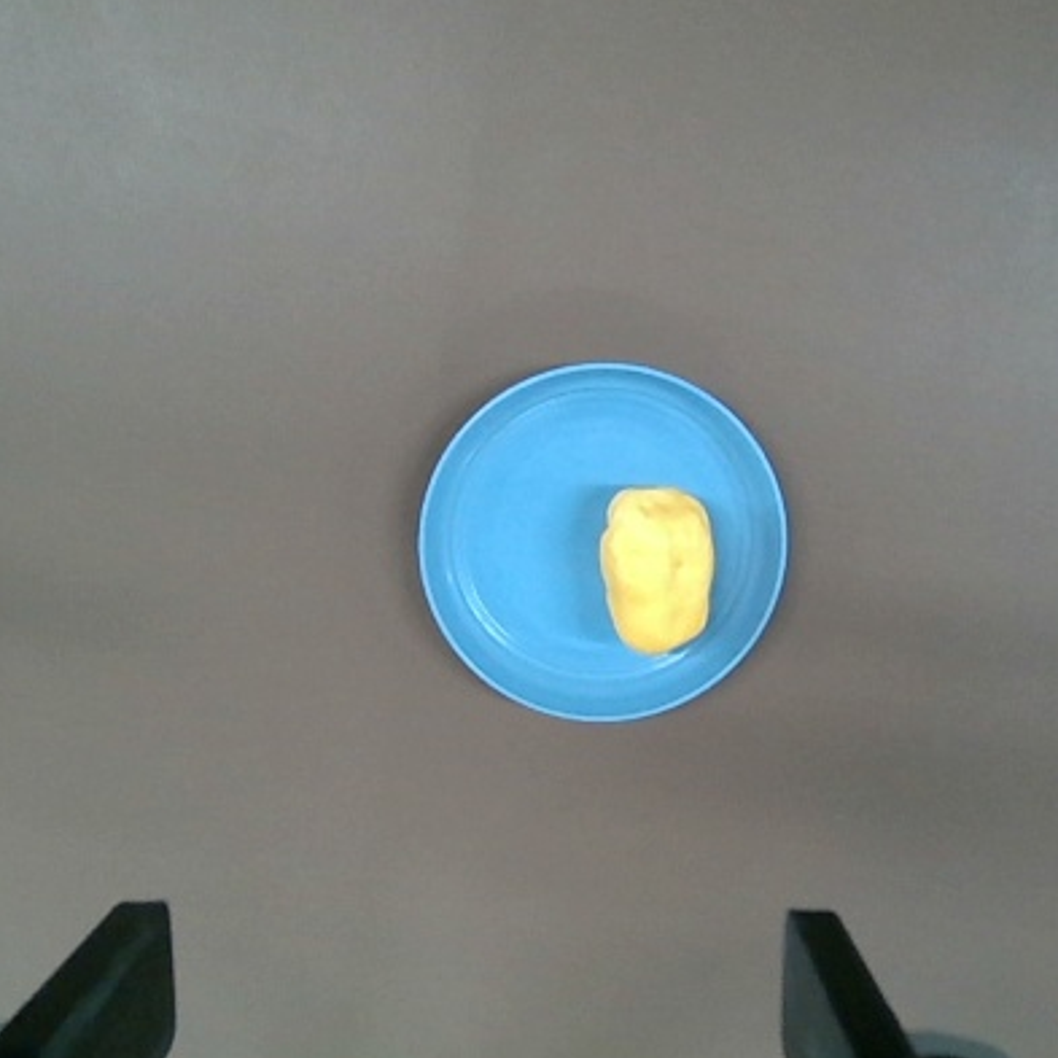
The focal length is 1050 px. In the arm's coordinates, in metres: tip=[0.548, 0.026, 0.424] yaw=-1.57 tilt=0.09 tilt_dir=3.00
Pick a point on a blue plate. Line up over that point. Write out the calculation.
Blue plate: at (529, 480)
Spot straight below the gripper: (538, 505)
Error right in the image ≈ -0.005 m
Error up in the image ≈ 0.014 m
Image right, in the arm's axes = (cos(yaw), sin(yaw)) = (cos(-1.57), sin(-1.57)) = (0.001, -1.000)
Image up, in the arm's axes = (-sin(yaw), cos(yaw)) = (1.000, 0.001)
Move = error right × image right + error up × image up = -0.005 × (0.001, -1.000) + 0.014 × (1.000, 0.001) = (0.014, 0.005) m
Target = tip + move = (0.548, 0.026) + (0.014, 0.005) = (0.562, 0.031) m
Length of the move = √(0.014² + 0.005²) = 0.015 m
Lined up to begin with (within 0.02 m)? 0.015 < 0.02, so yes
